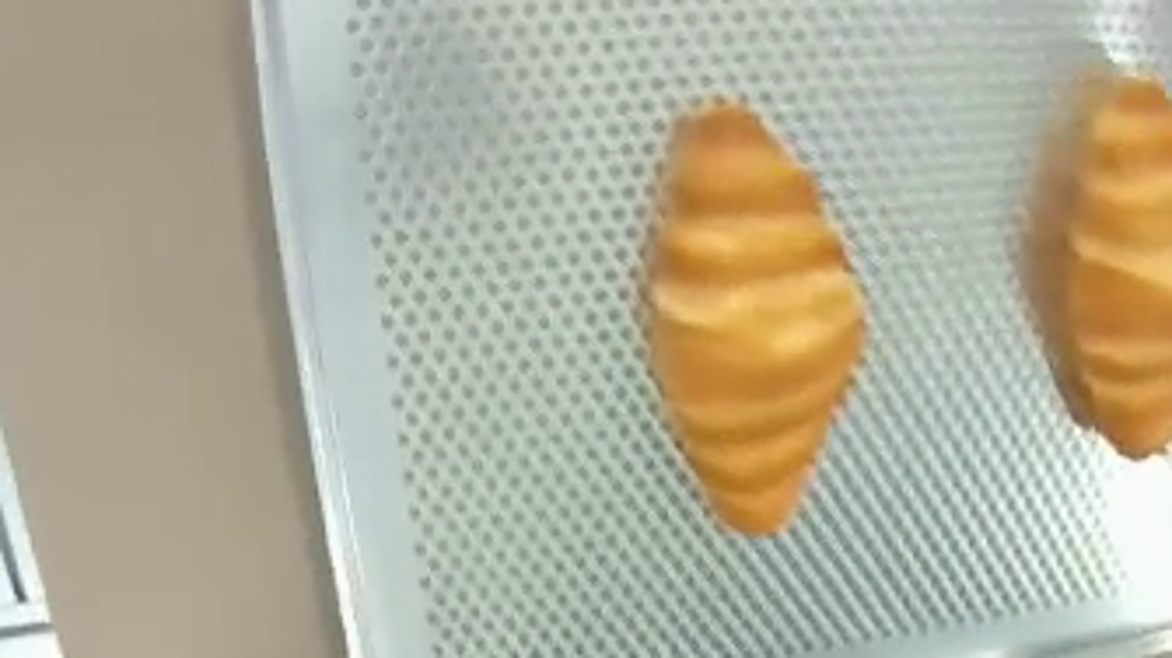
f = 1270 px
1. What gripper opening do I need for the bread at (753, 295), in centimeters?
approximately 6.9 centimeters
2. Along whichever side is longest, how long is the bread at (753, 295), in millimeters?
approximately 143 millimeters
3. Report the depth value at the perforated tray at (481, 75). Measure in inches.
approximately 15.4 inches
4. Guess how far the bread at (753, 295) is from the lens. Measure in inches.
approximately 15.5 inches
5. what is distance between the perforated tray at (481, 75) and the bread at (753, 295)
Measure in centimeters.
approximately 11.3 centimeters
